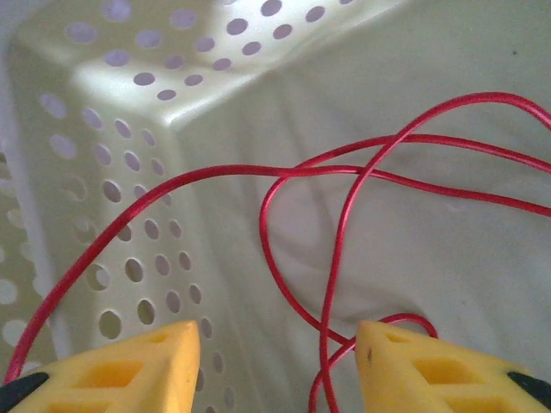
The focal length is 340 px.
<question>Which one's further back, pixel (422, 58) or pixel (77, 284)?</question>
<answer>pixel (422, 58)</answer>
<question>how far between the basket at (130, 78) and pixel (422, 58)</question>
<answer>12.2 cm</answer>
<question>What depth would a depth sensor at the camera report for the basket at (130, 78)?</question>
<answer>13.6 cm</answer>
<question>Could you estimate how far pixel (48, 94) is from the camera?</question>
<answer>11.1 cm</answer>
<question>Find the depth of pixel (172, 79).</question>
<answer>14.5 cm</answer>
